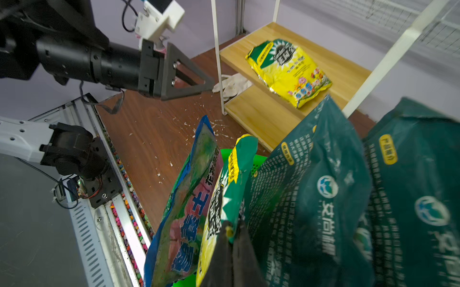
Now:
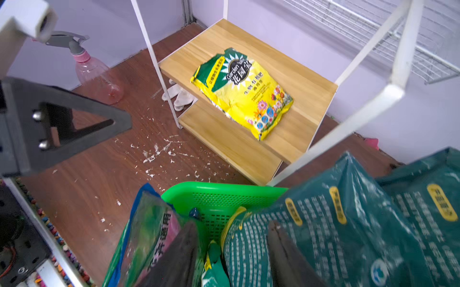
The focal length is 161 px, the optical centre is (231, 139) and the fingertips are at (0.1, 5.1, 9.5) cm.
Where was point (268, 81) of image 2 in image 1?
[309, 63]
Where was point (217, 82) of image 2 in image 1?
[265, 61]
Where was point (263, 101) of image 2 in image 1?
[303, 77]
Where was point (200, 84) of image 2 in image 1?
[252, 61]
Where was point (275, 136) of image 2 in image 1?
[310, 108]
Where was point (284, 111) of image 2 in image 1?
[321, 90]
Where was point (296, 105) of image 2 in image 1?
[334, 88]
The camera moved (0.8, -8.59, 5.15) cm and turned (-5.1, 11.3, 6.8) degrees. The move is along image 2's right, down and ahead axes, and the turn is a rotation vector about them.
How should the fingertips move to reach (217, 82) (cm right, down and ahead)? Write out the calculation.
Match in image 1: (265, 61)
Lens distortion: small, but non-square pixels can throw off triangulation
Depth by eye ≈ 23.7 cm
Right of the camera ≈ -2.1 cm
Down from the camera ≈ -7.9 cm
From the fingertips = (right, down, depth) − fingertips = (-2.1, -7.9, 23.7) − (0.1, 5.1, 9.5) = (-2.2, -13.0, 14.2) cm
Would the fingertips close on that exact spot? no
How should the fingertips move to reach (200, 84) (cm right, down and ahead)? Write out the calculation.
Match in image 1: (252, 61)
Lens distortion: small, but non-square pixels can throw off triangulation
Depth by eye ≈ 23.4 cm
Right of the camera ≈ -4.4 cm
Down from the camera ≈ -7.5 cm
From the fingertips = (right, down, depth) − fingertips = (-4.4, -7.5, 23.4) − (0.1, 5.1, 9.5) = (-4.5, -12.6, 13.9) cm
Would the fingertips close on that exact spot? no
